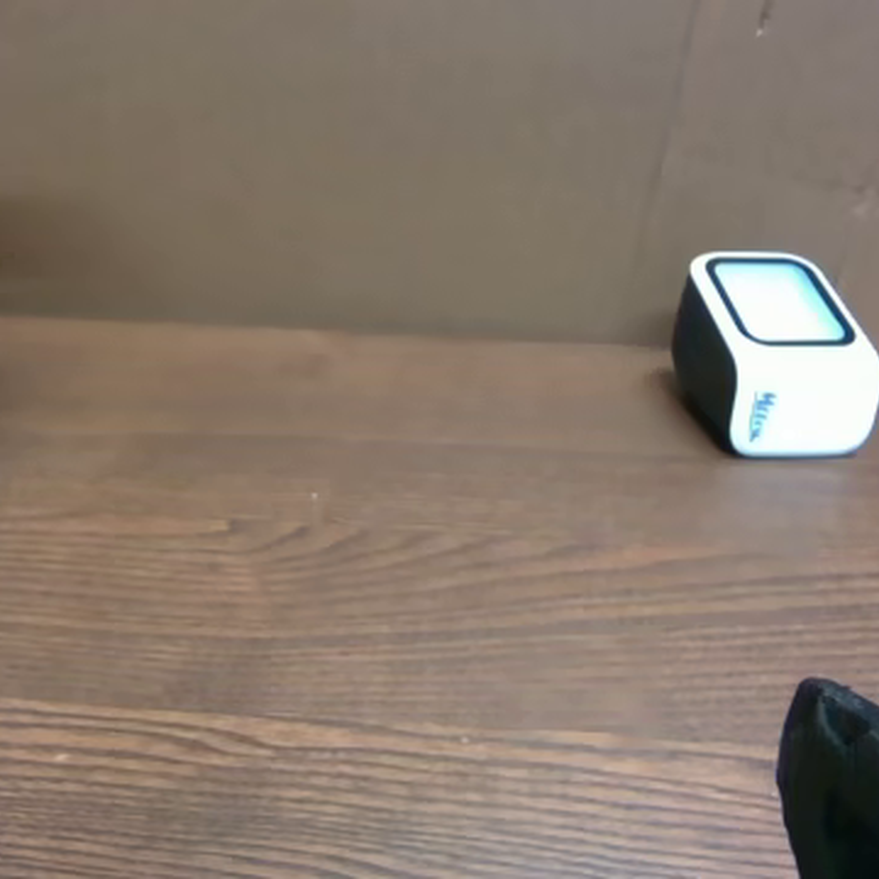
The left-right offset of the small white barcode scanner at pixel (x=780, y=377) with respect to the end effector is 0.24 m right.
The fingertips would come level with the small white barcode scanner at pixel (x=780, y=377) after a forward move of 0.35 m.
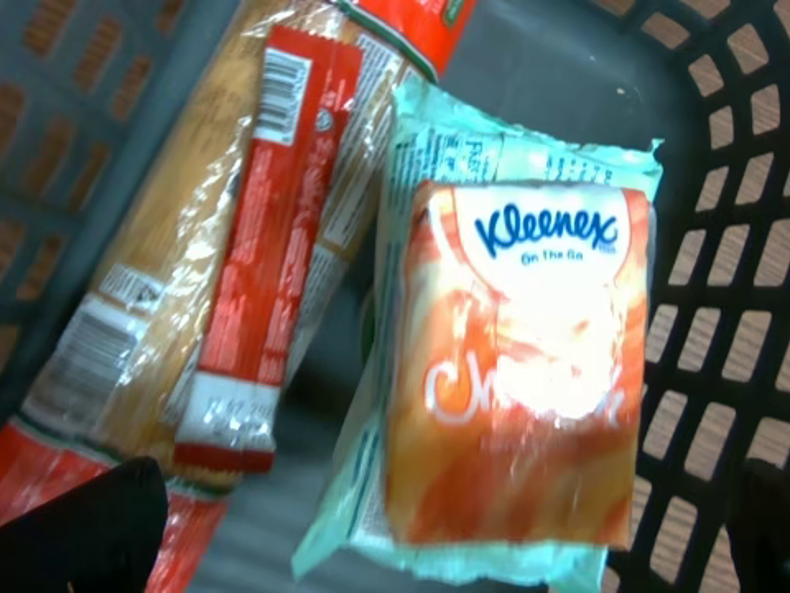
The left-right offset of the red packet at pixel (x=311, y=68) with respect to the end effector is 0.05 m left.
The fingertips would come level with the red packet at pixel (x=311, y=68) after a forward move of 0.14 m.
